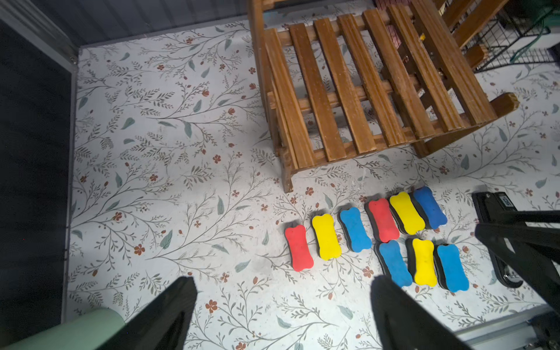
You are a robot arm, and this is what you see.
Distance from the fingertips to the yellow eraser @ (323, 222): 27 cm.
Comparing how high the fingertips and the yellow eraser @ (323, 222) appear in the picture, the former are lower.
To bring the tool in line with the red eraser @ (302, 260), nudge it right.
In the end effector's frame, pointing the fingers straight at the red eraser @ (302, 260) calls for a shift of 4 cm right and 18 cm down.
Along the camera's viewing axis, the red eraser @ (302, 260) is 33 cm out.
